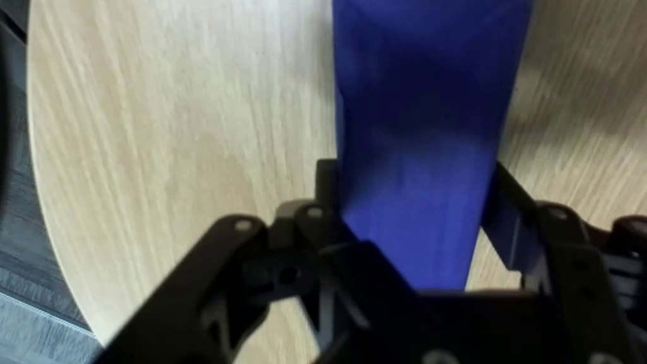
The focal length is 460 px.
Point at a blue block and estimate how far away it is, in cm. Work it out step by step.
Location: (429, 67)
Edges: (336, 122), (503, 123)
Apparent span = √((503 - 336)² + (123 - 122)²) = 167 px
Physical span ≈ 4.9 cm
Distance = focal length · physical span / apparent span = 460 · 4.9 / 167 = 13.5 cm
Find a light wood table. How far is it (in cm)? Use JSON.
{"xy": [180, 117], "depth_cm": 19.6}
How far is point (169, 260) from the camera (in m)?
0.253
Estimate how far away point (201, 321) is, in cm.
8.7
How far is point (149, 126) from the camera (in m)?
0.201
